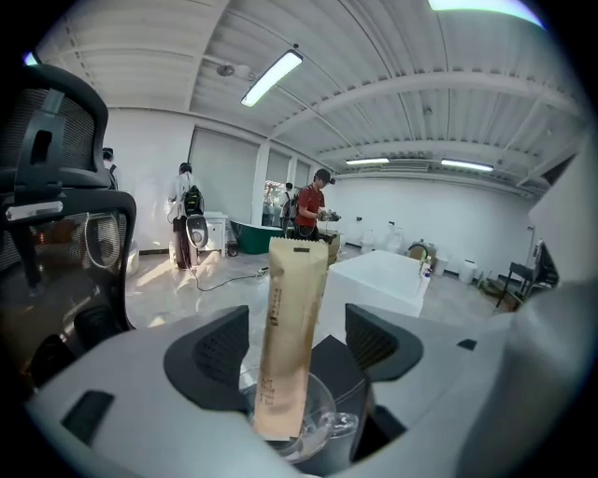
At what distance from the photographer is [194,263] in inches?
71.09

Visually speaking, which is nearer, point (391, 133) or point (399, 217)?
point (391, 133)

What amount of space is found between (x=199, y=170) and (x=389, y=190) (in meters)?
5.06

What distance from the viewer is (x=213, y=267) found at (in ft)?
6.58

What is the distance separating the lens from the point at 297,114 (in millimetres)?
2187

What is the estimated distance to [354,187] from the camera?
4.63 metres

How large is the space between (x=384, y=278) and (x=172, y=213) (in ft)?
8.41

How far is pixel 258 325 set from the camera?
3.631 ft

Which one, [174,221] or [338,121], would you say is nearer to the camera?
[174,221]

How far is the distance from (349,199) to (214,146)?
4.39m

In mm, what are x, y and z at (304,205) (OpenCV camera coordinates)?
(89, -430, 1832)

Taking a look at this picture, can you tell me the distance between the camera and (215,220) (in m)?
2.25

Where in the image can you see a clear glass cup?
(313, 432)

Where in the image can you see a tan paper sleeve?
(291, 328)

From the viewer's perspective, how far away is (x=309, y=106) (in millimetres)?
1707

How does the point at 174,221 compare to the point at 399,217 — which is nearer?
the point at 174,221

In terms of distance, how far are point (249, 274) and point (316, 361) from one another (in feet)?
6.54

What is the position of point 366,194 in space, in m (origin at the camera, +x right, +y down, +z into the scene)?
(2.333, -1.477, 4.369)

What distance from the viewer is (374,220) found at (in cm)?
429.6
